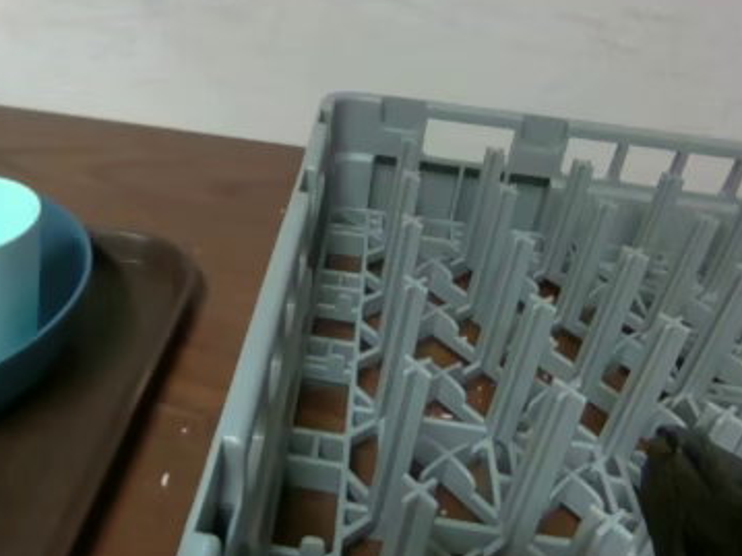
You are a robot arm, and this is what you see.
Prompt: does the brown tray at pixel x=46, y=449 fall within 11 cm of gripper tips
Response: Nope.

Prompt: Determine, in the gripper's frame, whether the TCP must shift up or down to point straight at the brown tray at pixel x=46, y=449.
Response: Down.

